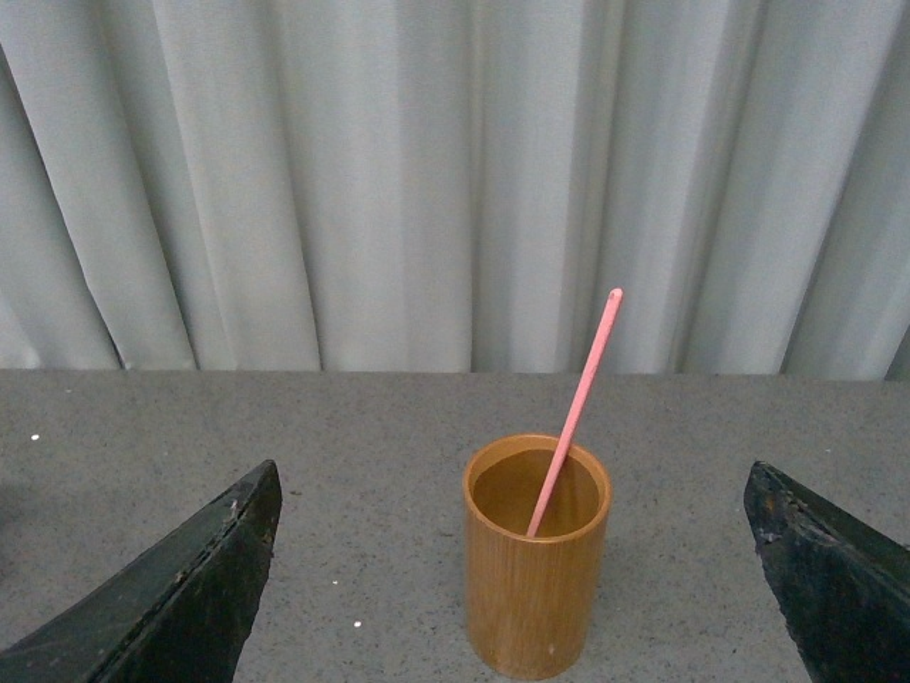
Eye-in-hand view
Query: Please report the left/right offset of the cup from the gripper.
Result: 3.2 centimeters to the right
Query: To have my jaws aim straight at the cup, which way in my camera view: up or down?
Result: down
Query: remaining TCP advance to the cup?
Result: 11.6 centimeters
